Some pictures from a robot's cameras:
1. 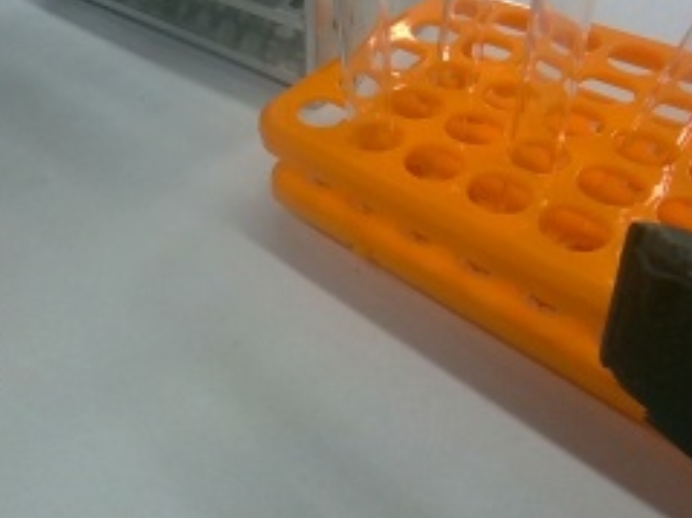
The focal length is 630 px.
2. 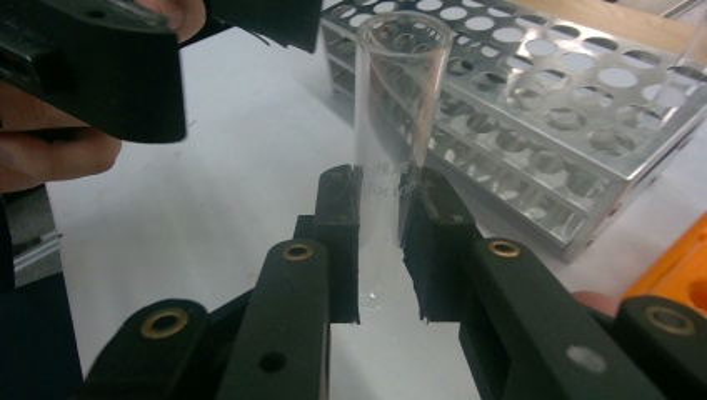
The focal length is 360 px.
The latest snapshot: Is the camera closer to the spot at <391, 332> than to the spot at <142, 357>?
no

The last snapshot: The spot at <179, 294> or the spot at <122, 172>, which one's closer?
the spot at <179, 294>

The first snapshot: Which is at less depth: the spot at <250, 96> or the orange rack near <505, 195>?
the orange rack near <505, 195>

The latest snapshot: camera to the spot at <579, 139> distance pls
~6.7 inches

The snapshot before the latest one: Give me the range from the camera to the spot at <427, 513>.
~7.0 inches

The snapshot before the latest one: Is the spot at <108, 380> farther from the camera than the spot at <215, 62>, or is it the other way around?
the spot at <215, 62>

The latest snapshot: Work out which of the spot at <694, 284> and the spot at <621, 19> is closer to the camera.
the spot at <694, 284>

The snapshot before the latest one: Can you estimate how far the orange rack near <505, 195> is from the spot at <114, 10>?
~11.5 inches

